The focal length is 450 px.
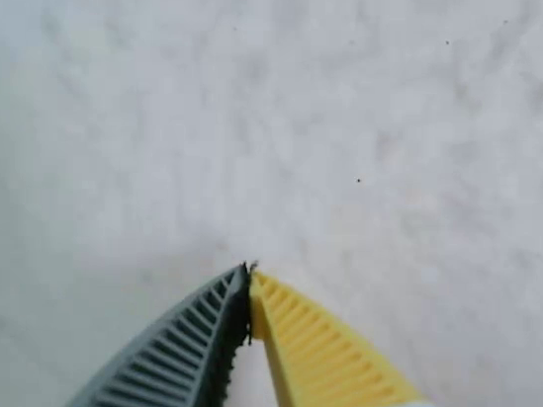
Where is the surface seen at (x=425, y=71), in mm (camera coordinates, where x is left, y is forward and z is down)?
(-57, 165, -49)

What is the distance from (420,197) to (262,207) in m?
0.055

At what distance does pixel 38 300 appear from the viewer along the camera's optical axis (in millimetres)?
155

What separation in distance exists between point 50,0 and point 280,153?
0.114m

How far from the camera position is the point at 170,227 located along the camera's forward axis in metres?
0.158

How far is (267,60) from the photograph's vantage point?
170 mm

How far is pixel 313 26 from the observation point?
0.565ft

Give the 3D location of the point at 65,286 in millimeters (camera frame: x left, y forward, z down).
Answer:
(71, 156, 29)

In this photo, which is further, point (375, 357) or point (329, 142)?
point (329, 142)

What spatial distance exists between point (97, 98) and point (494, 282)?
15.6 cm

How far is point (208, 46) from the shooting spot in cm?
17.3

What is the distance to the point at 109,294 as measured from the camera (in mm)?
154

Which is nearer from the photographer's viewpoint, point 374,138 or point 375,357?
point 375,357

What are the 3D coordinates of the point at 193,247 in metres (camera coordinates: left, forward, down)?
(0.027, 0.156, 0.015)

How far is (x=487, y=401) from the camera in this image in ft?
0.455

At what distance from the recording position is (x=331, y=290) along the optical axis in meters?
0.149

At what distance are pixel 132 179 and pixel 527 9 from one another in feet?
0.529

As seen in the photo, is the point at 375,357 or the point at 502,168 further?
the point at 502,168

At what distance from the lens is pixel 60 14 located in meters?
0.181

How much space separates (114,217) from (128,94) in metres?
0.048

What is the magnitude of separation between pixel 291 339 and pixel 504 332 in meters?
0.082
